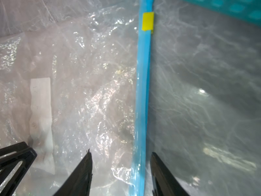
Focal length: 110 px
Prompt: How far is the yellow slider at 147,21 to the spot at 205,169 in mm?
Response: Approximately 125 mm.

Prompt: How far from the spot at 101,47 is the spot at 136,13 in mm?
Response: It's about 46 mm.

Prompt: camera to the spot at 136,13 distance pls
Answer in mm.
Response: Close to 104 mm.

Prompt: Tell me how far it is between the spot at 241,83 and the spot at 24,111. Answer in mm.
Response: They're about 272 mm apart.

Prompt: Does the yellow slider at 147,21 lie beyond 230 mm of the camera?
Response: no

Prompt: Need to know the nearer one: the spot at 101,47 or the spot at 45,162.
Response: The spot at 101,47, I think.

